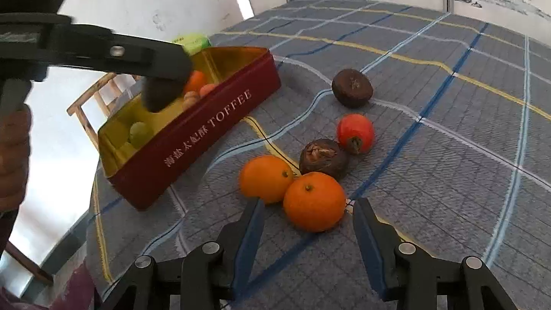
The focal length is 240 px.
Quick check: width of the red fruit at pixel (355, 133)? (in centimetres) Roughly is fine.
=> 3 centimetres
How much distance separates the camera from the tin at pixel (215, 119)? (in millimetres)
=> 231 millimetres
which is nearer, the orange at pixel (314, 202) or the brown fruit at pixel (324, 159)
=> the orange
